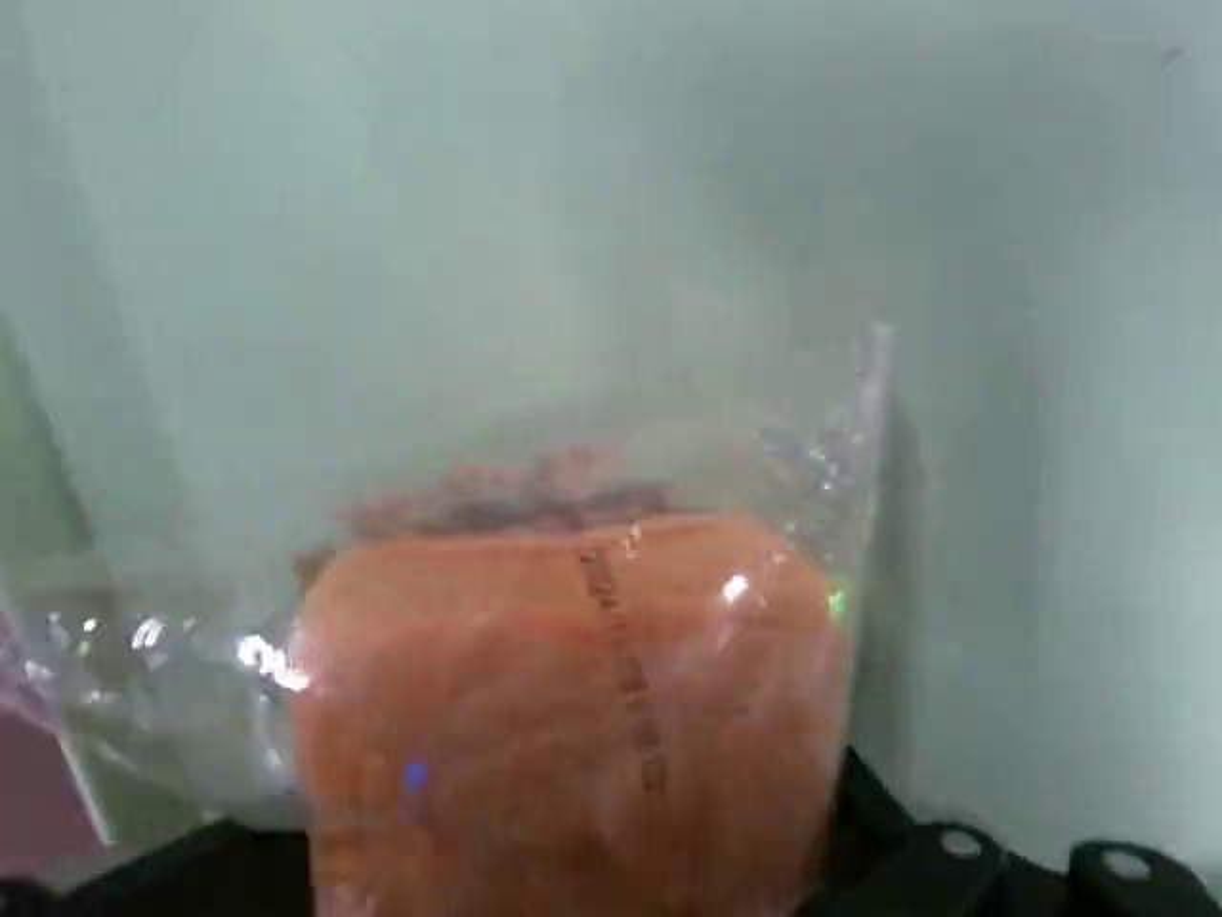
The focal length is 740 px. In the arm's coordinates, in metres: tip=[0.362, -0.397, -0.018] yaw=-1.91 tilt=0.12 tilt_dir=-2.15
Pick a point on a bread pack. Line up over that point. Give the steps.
Bread pack: at (573, 707)
Spot straight below the gripper: (575, 709)
Offset right in the picture ≈ -0.002 m
Offset up in the picture ≈ 0.026 m
Picture right, in the arm's axes = (cos(yaw), sin(yaw)) = (cos(-1.91), sin(-1.91)) = (-0.333, -0.943)
Picture up, in the arm's axes = (-sin(yaw), cos(yaw)) = (0.943, -0.333)
Move = offset right · picture right + offset up · picture up = -0.002 · (-0.333, -0.943) + 0.026 · (0.943, -0.333) = (0.025, -0.007) m
Target = tip + move = (0.362, -0.397) + (0.025, -0.007) = (0.387, -0.404) m
Distance to move = √(0.025² + (-0.007)²) = 0.026 m
Lined up before moving (within 0.02 m)? 0.026 ≥ 0.02, so no
